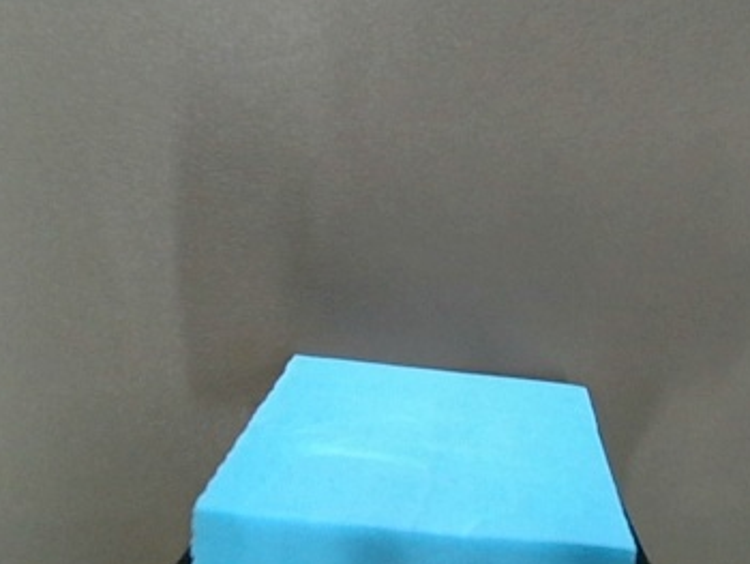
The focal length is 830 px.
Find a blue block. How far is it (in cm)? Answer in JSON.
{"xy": [412, 543], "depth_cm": 11.1}
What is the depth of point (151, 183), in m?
0.161
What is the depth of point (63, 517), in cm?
17.2
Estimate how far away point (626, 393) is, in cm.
17.3
